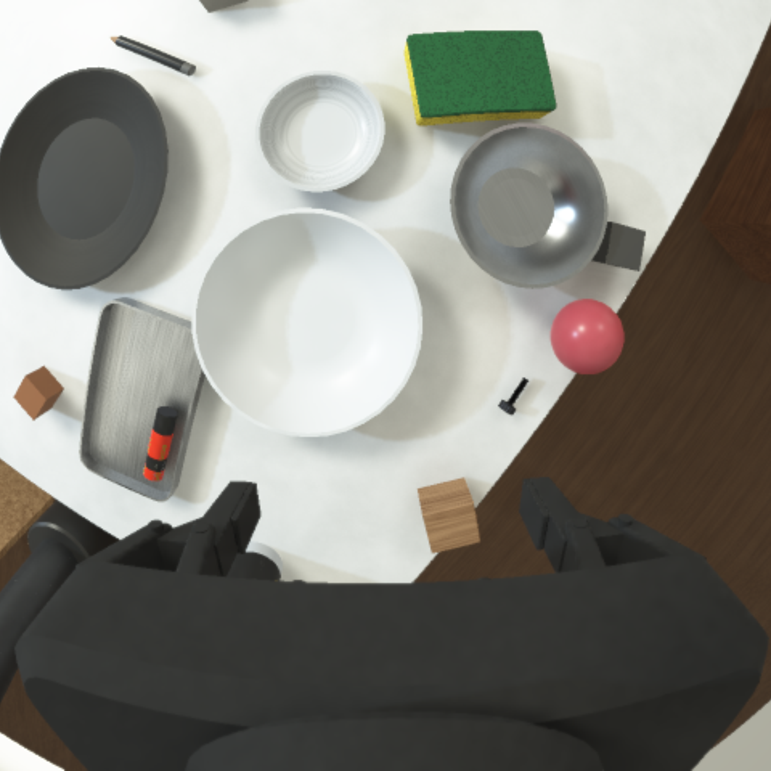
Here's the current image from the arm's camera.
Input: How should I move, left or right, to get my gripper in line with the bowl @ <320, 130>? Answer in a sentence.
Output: Relative to the end effector, the bowl @ <320, 130> falls on the left.
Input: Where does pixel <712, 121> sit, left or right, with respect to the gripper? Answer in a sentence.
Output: Pixel <712, 121> is positioned to the gripper's right.
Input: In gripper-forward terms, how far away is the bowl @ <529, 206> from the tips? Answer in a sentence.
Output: Along where the gripper points, the separation between its tips and the bowl @ <529, 206> is 20.4 cm.
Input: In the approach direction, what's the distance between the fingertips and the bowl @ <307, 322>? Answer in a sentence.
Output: Along the tool axis, the bowl @ <307, 322> sits beyond the tool tip by 20.0 cm.
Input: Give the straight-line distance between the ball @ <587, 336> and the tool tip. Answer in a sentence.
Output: The ball @ <587, 336> lies roughly 21.1 cm from the fingertips.
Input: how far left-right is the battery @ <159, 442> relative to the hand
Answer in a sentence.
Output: The horizontal offset in the image from the tool tip to the battery @ <159, 442> is 18.5 cm left.
